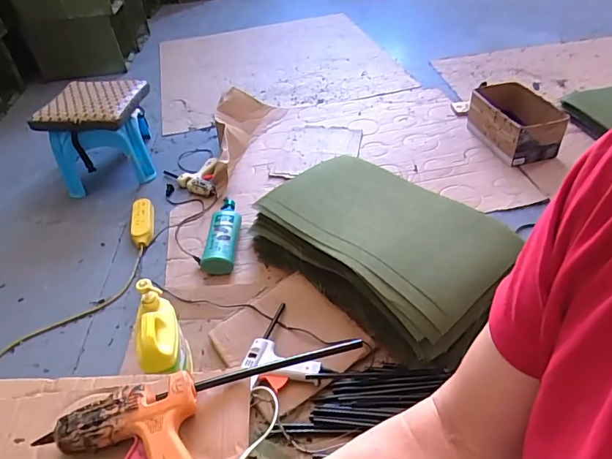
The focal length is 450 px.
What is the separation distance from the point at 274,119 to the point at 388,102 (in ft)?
1.507

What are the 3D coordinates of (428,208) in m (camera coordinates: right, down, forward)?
(0.291, -0.049, 1.070)

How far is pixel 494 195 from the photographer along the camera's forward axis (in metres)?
1.310

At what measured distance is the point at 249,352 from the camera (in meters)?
0.949

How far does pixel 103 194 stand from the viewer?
147.1cm

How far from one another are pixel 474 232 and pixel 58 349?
97.4cm

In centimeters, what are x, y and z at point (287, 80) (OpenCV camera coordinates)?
(-8.3, -66.3, 201.0)

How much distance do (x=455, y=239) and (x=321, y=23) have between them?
1994 mm

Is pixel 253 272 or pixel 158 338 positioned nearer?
pixel 158 338

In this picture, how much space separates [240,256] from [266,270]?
0.089m

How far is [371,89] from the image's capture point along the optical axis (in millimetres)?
1889

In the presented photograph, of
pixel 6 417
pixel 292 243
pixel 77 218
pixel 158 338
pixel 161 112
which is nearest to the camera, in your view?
pixel 6 417

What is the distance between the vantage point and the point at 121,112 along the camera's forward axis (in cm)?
134.5

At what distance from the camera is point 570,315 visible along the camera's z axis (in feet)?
0.887

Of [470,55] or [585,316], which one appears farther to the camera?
[470,55]

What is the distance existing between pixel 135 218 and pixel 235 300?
45.7 cm

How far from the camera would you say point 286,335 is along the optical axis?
998 mm

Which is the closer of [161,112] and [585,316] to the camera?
[585,316]

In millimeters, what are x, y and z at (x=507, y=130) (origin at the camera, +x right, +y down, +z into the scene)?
(634, -312, 1420)

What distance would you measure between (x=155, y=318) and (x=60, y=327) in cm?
41.4

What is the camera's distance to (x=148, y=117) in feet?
5.814

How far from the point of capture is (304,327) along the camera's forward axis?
1.014m

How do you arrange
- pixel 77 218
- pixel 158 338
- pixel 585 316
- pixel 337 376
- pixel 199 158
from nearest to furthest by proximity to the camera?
pixel 585 316 → pixel 158 338 → pixel 337 376 → pixel 77 218 → pixel 199 158
